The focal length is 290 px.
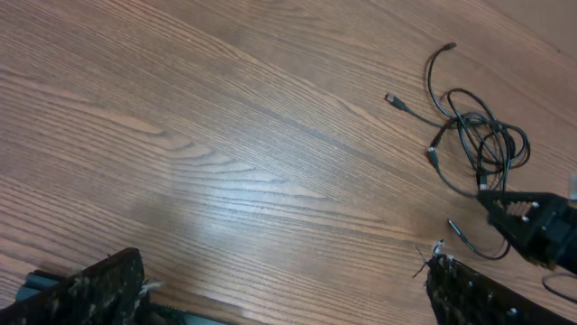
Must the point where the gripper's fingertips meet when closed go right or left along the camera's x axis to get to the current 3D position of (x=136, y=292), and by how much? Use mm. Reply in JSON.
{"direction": "left", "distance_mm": 48}

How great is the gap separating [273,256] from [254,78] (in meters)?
0.266

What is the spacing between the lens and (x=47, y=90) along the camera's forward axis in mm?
363

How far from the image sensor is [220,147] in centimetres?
41.6

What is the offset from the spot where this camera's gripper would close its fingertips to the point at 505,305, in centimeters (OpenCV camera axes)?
(4.8, -0.2, -3.1)

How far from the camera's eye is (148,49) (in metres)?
0.407

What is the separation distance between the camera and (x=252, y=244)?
40.9 cm

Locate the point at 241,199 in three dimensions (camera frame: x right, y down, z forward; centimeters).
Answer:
(-6.8, 5.1, 41.3)

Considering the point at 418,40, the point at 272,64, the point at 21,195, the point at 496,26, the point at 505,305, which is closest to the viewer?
the point at 505,305

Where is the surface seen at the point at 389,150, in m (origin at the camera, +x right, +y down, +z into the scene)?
(0.172, -0.022, 0.501)

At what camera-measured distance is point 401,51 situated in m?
0.542

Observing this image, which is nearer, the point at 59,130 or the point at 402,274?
the point at 59,130

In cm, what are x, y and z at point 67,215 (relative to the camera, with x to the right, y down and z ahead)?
(-26.8, 6.3, 34.9)

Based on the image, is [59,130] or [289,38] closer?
[59,130]

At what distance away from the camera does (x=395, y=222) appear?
482 mm

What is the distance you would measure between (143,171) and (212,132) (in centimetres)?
10.4

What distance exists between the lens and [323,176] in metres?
0.456

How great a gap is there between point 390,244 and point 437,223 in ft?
0.336

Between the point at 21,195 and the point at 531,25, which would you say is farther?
the point at 531,25

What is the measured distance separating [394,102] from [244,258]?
36.0 centimetres

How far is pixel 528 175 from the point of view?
0.591 metres

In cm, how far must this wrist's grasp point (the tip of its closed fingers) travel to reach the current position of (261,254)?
33.1

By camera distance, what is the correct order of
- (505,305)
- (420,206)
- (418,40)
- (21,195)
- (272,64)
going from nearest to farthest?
(505,305) < (21,195) < (272,64) < (420,206) < (418,40)

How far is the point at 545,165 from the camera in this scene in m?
0.610

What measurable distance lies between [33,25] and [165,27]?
6.15 inches

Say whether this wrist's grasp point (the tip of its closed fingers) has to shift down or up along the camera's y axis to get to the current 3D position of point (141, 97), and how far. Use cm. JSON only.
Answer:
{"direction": "up", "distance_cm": 12.3}

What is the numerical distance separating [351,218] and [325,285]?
0.351 ft
